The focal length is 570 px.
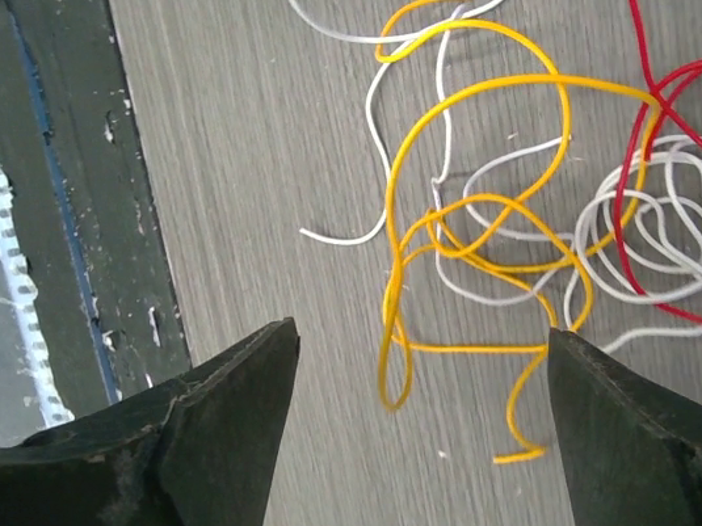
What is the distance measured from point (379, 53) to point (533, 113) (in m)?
0.061

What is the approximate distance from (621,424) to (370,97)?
0.155 meters

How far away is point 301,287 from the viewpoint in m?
0.247

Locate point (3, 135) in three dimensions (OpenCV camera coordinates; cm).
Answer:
(-18.1, -6.7, 32.6)

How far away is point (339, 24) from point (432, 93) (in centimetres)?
4.6

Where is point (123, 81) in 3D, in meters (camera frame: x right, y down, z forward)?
(-0.103, -0.083, 0.278)

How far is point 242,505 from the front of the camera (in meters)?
0.110

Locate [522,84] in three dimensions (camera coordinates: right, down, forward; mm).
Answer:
(57, -59, 183)

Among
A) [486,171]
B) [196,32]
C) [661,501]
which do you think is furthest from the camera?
[196,32]

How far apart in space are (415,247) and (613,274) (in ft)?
0.239

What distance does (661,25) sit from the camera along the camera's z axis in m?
0.158

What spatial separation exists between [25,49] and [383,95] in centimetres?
20.0

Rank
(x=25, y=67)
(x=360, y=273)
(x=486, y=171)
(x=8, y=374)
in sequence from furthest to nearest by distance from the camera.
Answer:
(x=8, y=374) > (x=25, y=67) > (x=360, y=273) > (x=486, y=171)

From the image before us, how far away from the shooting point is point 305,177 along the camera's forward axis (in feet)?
0.772

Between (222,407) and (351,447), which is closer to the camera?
(222,407)

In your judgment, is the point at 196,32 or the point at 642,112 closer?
the point at 642,112

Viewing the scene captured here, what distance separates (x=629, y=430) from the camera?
0.082 meters

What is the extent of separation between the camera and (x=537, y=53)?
178 millimetres

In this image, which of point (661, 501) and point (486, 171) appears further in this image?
point (486, 171)

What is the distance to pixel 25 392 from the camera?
1.202ft

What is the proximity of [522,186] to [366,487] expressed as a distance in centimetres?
14.8

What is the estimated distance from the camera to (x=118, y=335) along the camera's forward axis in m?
0.314

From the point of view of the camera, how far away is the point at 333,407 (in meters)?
0.250
